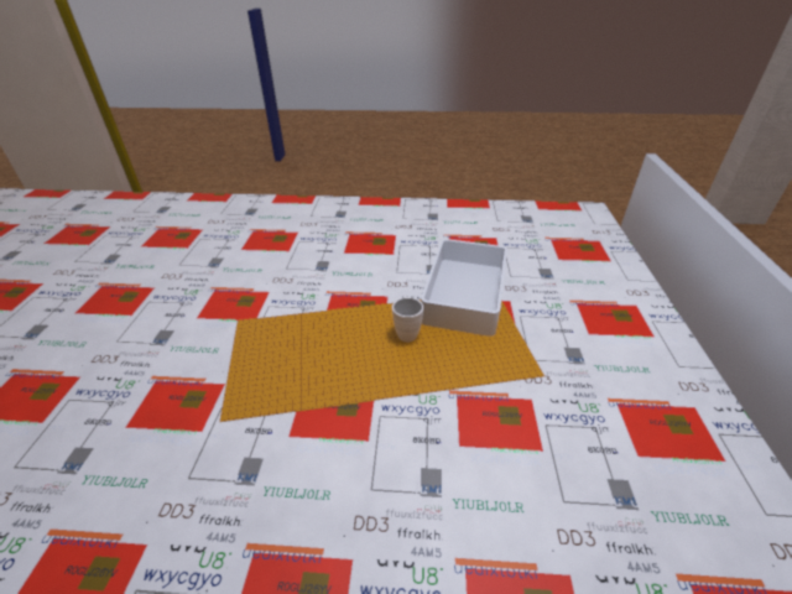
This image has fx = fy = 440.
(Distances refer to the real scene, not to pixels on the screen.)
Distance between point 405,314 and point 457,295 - 12.2 cm
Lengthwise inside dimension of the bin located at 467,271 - 18.5 cm
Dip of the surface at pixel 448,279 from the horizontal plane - 0 degrees
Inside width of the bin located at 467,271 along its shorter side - 11.3 cm
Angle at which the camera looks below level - 38 degrees
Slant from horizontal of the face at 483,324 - 90 degrees
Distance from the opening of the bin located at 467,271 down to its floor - 4.4 cm
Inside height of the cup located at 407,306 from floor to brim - 5.4 cm
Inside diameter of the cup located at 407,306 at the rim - 4.2 cm
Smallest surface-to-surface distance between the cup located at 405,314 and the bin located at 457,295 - 1.3 cm
